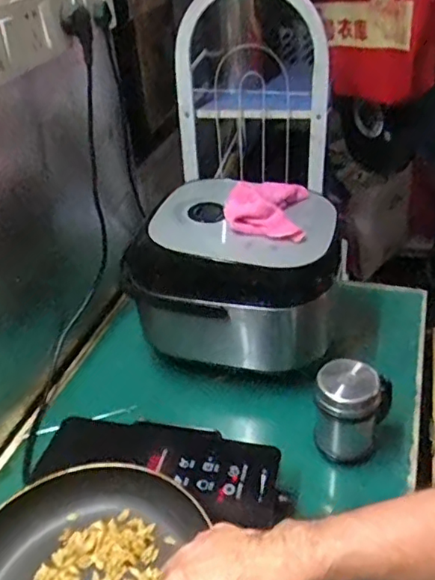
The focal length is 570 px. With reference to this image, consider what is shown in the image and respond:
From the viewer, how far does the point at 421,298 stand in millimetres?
1123

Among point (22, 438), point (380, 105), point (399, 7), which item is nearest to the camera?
point (22, 438)

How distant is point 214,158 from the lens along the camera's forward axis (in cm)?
124.3

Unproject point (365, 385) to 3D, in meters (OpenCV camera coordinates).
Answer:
(0.201, 0.128, 0.765)

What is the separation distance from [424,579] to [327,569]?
2.67 inches

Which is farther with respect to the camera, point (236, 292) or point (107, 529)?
point (236, 292)

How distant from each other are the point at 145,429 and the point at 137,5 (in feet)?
2.731

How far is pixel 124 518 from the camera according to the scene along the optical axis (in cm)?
67.8

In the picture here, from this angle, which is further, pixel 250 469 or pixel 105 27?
pixel 105 27

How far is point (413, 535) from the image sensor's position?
0.406 metres

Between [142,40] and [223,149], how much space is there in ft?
0.911

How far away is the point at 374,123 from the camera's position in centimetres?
140.6

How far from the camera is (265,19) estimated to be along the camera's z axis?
4.572ft

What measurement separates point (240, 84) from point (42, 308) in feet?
1.947

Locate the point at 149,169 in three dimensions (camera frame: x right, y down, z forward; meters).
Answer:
(-0.159, -0.283, 1.334)

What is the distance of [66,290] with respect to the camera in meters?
0.978

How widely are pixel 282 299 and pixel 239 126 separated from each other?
1.621ft

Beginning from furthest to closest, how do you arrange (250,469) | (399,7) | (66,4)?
(399,7) > (66,4) > (250,469)

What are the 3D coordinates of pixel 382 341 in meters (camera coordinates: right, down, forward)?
(0.297, 0.093, 1.018)

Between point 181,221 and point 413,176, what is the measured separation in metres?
0.873

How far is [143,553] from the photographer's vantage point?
0.642m

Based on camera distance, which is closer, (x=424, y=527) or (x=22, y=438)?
(x=424, y=527)

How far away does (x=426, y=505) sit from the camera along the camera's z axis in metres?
0.416
